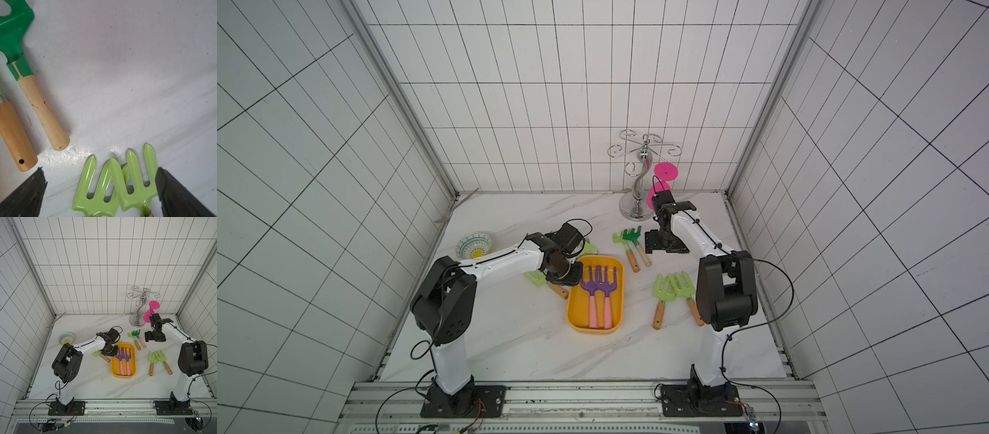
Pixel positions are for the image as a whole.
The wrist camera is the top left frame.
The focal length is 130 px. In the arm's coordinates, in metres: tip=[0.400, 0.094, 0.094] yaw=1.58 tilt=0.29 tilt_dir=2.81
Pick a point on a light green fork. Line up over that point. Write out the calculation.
Light green fork: pixel (135, 183)
Where the gripper would land: (97, 132)
Gap right in the image ≈ 0.055 m
Gap up in the image ≈ -0.076 m
Image right, in the arm's axes = (cos(yaw), sin(yaw)) = (cos(1.58), sin(1.58)) = (-0.009, 1.000)
Image up, in the arm's axes = (-sin(yaw), cos(yaw)) = (-1.000, -0.009)
Move = gap right × image right + gap up × image up = 0.055 × (-0.009, 1.000) + (-0.076) × (-1.000, -0.009) = (0.076, 0.056) m
Goal = tip + move = (0.400, 0.094) + (0.076, 0.056) = (0.476, 0.150) m
Length of the move = √(0.076² + 0.056²) = 0.094 m
Lined up before the move (within 0.02 m)? 0.094 ≥ 0.02, so no
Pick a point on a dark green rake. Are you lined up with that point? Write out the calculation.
Dark green rake: pixel (0, 30)
Where the gripper would land: (97, 132)
Gap right in the image ≈ -0.098 m
Gap up in the image ≈ 0.112 m
Image right, in the arm's axes = (cos(yaw), sin(yaw)) = (cos(1.58), sin(1.58)) = (-0.009, 1.000)
Image up, in the arm's axes = (-sin(yaw), cos(yaw)) = (-1.000, -0.009)
Move = gap right × image right + gap up × image up = -0.098 × (-0.009, 1.000) + 0.112 × (-1.000, -0.009) = (-0.111, -0.099) m
Goal = tip + move = (0.400, 0.094) + (-0.111, -0.099) = (0.289, -0.005) m
Length of the move = √((-0.111)² + (-0.099)²) = 0.149 m
Lined up (within 0.02 m)? 0.149 ≥ 0.02, so no
